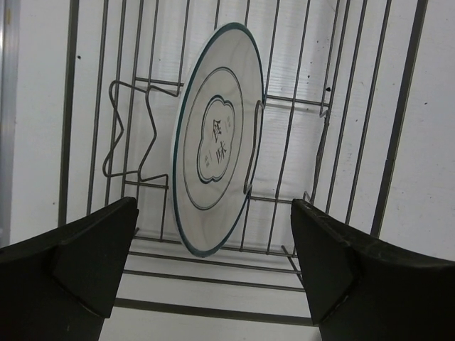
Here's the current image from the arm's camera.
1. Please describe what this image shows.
The image shows a white plate with a dark green rim standing in a metal wire rack on a pale surface, with two dark gripper fingers at the lower edge.
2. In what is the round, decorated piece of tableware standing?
In a metal wire rack.
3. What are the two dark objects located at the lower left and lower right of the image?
They are the fingers of a gripper.
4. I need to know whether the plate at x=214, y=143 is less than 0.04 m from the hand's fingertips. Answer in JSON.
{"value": false}
